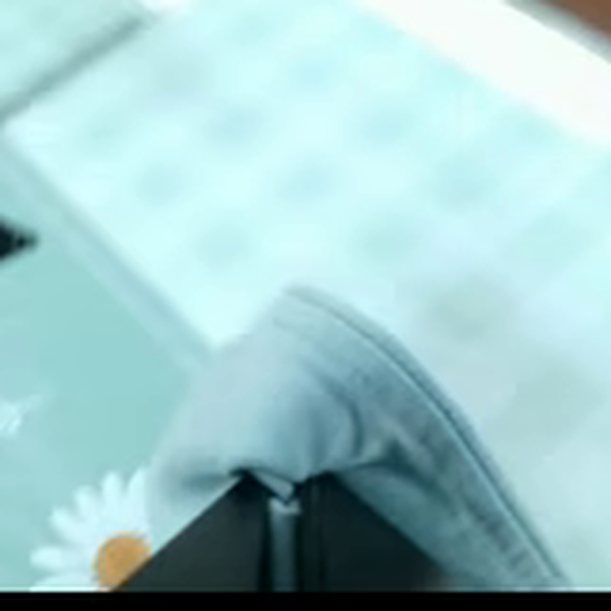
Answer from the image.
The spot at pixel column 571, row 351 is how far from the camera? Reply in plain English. Somewhere near 0.52 m.
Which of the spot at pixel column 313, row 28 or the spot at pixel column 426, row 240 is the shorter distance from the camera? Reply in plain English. Should be the spot at pixel column 426, row 240.
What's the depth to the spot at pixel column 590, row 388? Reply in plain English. Maybe 0.50 m.
